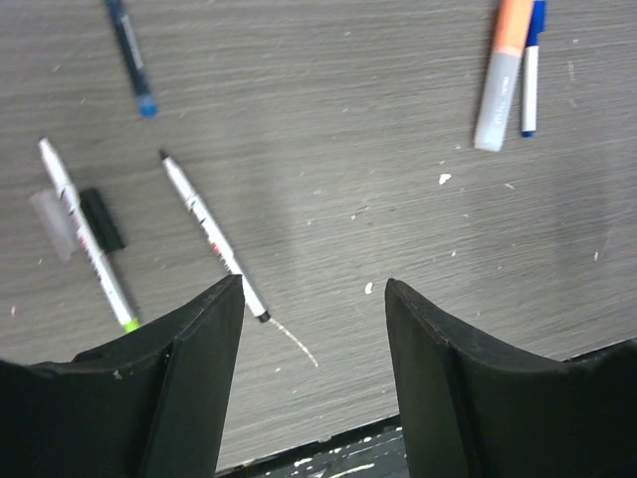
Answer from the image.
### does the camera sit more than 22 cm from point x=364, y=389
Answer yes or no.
yes

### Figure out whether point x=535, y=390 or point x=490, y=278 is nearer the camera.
point x=535, y=390

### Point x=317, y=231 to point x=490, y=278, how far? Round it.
roughly 16 cm

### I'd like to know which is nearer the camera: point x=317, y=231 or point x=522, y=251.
point x=317, y=231

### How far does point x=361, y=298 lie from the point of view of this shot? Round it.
roughly 30 cm

